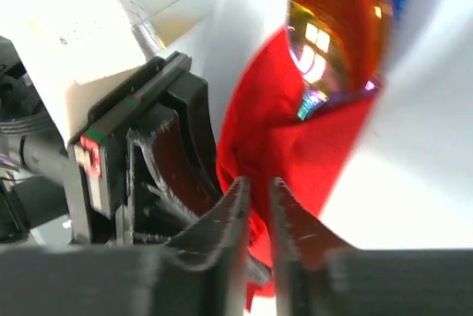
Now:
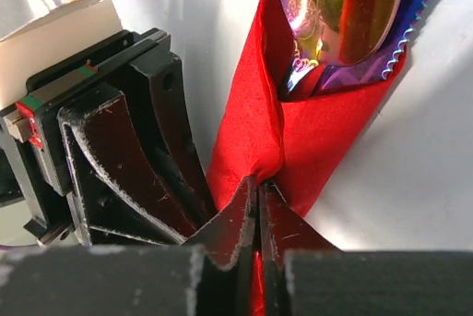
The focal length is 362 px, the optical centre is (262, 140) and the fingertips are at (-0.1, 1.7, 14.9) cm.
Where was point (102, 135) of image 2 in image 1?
[162, 150]
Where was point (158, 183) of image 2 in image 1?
[200, 188]
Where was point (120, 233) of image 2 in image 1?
[161, 237]
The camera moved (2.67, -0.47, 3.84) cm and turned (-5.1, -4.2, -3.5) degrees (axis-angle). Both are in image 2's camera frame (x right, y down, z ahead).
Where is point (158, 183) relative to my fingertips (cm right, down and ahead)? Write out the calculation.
In image 1: (200, 188)
Lens distortion: small
Corrected for the turn = (200, 188) rotated by (5.1, 4.2, 3.5) degrees = (226, 152)
Shift in x = 226 - 158 = 68 px
Pixels from centre = 226 - 262 = -36 px
Depth = (focal length * move right - pixels from centre * move ahead) / shift = (362 * 2.67 - (-36) * 3.84) / 68 = (966.54 - (-138.24)) / 68 = 1104.78 / 68 = 16.2 cm
Right of the camera = (x - centre x) * depth / focal length = (158 - 262) * 16.2 / 362 = -4.7 cm
Down from the camera = (y - centre y) * depth / focal length = (183 - 140) * 16.2 / 362 = 1.9 cm
Offset = (right, down, depth) - fingertips = (-4.7, 1.9, 16.2) - (-0.1, 1.7, 14.9) = (-4.6, 0.2, 1.3) cm
Between the fingers? maybe
